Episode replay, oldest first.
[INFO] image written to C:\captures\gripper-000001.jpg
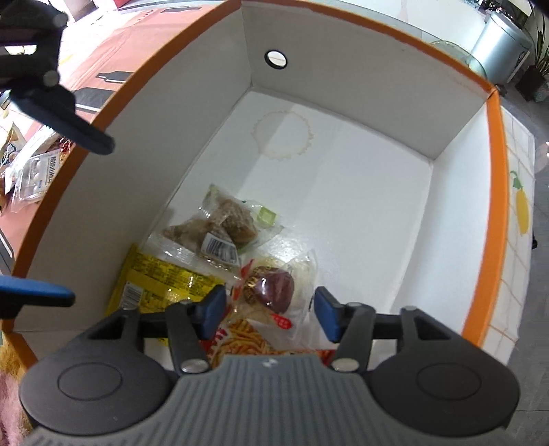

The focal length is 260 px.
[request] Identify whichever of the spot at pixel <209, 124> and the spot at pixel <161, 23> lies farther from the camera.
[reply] The spot at pixel <161, 23>
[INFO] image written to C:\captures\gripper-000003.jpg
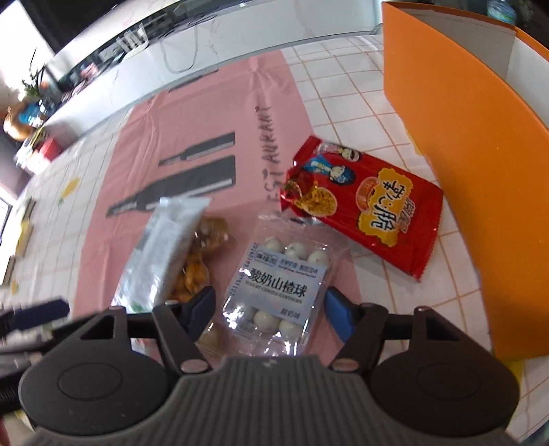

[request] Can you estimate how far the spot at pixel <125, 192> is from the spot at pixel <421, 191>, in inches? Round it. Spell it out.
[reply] Twelve inches
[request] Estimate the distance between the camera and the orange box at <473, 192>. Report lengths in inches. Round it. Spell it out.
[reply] Five inches
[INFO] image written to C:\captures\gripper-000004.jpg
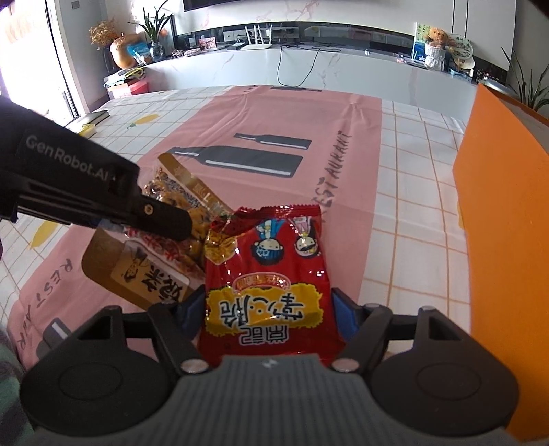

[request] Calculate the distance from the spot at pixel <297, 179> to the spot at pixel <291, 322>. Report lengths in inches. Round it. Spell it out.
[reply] Six inches
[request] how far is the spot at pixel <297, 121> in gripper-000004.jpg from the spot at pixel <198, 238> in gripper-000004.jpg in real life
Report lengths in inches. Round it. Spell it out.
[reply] Ten inches
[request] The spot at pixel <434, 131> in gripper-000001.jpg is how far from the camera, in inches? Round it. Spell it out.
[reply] Seven inches
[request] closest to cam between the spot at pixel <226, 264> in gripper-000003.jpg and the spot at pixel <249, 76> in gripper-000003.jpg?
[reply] The spot at pixel <226, 264> in gripper-000003.jpg
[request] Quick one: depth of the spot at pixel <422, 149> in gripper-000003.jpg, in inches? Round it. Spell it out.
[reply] Eight inches
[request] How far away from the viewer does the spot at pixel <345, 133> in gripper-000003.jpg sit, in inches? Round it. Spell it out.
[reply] Nine inches
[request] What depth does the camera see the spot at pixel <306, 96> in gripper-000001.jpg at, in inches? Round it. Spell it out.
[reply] Nine inches
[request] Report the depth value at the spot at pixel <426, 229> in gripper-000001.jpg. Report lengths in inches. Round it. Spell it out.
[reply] Seven inches
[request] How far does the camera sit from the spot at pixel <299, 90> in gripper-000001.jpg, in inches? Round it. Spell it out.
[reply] Nine inches
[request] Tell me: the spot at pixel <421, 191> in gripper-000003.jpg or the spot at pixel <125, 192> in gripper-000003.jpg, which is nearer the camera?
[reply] The spot at pixel <421, 191> in gripper-000003.jpg
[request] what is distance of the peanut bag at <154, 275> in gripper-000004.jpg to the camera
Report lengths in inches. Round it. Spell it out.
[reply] Five inches
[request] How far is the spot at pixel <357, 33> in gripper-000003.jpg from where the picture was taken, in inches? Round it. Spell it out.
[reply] Forty-seven inches
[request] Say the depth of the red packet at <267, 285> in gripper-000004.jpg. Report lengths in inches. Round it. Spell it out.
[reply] Five inches
